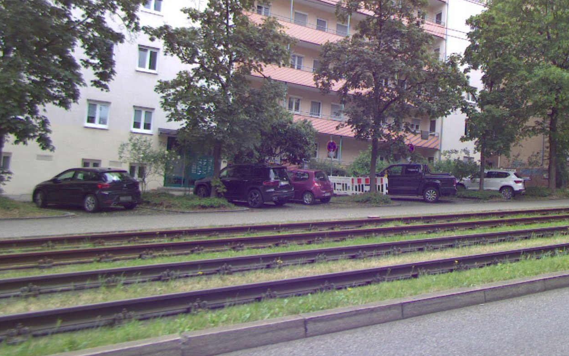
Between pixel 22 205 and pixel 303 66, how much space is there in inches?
774

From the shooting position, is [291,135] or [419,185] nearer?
[419,185]

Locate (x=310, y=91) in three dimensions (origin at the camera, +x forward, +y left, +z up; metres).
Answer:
(30.30, -1.80, 5.68)

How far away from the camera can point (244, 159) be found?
23898 millimetres

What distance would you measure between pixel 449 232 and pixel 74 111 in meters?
17.8

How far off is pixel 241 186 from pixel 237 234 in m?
8.89

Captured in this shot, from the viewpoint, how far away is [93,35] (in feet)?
46.9

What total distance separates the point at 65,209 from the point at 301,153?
13515 mm

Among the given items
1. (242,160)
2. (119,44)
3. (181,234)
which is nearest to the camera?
(181,234)

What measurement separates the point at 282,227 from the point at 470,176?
724 inches

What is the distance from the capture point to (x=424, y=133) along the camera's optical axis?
32449 millimetres

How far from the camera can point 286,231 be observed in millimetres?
8520

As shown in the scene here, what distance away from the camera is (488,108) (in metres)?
21.2

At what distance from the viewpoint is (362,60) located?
17009 millimetres

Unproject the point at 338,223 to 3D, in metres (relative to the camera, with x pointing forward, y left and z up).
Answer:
(10.77, -1.32, -1.05)

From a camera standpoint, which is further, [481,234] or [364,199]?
[364,199]

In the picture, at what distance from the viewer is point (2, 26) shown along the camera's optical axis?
13.4 meters

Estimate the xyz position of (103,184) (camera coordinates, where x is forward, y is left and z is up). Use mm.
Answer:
(15492, 5885, -194)

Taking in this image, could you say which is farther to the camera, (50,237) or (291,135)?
(291,135)

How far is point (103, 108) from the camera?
21.3 metres

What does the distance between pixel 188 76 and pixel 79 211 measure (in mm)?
6684

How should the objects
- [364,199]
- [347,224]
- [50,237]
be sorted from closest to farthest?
[50,237] < [347,224] < [364,199]

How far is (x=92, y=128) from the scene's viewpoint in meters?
21.0
